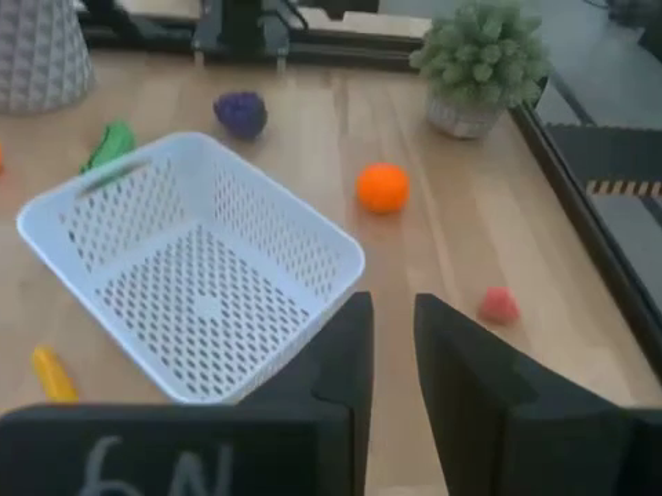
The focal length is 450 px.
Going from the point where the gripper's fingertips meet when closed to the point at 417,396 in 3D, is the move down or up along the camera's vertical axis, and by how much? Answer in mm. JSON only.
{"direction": "down", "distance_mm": 92}

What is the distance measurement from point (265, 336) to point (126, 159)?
0.558 ft

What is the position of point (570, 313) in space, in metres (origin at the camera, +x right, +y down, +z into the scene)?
(0.215, 0.059, 0.393)

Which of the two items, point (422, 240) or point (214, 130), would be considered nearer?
point (422, 240)

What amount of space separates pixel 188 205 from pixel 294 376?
365 mm

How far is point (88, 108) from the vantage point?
51.1 cm

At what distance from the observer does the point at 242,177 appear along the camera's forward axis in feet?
1.172

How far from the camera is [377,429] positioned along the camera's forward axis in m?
0.311

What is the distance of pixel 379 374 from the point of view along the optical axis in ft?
1.109

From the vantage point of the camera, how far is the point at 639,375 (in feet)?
1.176

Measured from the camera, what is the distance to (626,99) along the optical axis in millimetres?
2531

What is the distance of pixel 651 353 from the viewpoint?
36.3 cm

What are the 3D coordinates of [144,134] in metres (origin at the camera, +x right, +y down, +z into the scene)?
(-0.205, -0.125, 0.491)

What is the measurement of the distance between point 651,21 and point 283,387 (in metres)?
4.044

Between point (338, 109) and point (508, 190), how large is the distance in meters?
0.231

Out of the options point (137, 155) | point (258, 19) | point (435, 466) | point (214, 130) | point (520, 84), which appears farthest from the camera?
point (258, 19)

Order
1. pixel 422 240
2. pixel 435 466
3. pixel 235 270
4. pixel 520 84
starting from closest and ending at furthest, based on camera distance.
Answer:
pixel 435 466, pixel 235 270, pixel 422 240, pixel 520 84

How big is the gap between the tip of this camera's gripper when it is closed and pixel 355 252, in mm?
200

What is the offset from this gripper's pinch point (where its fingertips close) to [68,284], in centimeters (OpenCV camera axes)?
(-16.6, 0.4, 15.3)

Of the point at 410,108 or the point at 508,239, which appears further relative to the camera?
the point at 410,108

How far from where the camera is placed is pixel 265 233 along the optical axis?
37.4 cm

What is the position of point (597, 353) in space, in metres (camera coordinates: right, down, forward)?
(0.225, 0.089, 0.368)

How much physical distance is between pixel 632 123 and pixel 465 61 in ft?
8.073

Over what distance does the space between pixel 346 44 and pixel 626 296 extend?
492mm

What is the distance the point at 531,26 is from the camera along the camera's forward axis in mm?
474

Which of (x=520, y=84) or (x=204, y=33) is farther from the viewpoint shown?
(x=204, y=33)

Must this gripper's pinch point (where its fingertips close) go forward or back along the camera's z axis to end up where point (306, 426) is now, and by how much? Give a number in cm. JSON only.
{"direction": "back", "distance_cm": 7.4}
